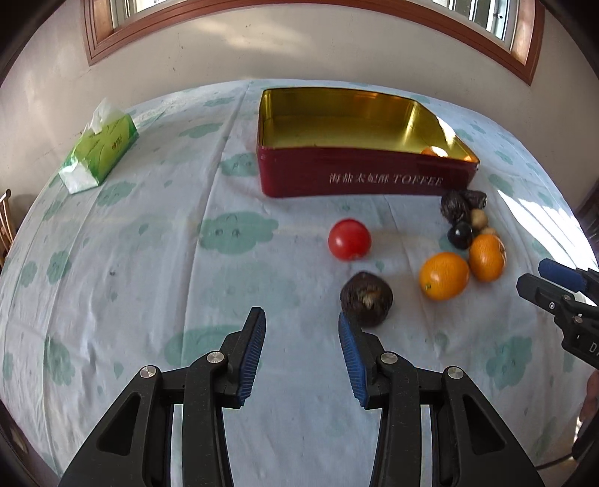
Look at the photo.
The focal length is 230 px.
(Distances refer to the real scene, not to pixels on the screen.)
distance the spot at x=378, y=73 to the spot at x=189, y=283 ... 70.0 cm
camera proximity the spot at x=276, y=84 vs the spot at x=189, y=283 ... The spot at x=189, y=283
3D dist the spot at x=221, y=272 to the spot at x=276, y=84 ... 44.8 cm
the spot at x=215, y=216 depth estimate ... 19.2 cm
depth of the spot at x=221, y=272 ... 16.2 cm
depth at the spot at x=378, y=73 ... 48.4 cm
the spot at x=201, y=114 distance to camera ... 32.3 cm
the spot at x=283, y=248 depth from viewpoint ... 17.5 cm
